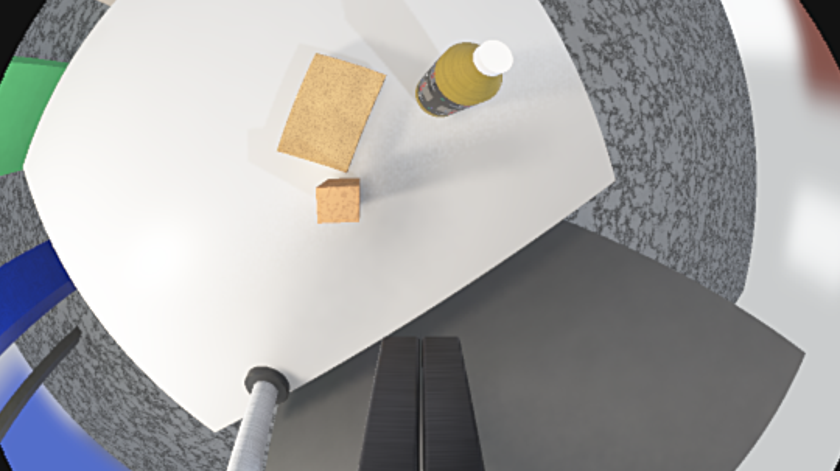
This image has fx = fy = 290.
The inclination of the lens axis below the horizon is 70°.
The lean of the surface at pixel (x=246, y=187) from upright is 90°.
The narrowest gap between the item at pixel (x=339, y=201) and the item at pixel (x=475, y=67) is 5 in.
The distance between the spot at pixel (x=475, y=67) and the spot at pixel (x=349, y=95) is 7 in.
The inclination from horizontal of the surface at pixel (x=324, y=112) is 0°.
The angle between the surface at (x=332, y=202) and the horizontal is 0°.
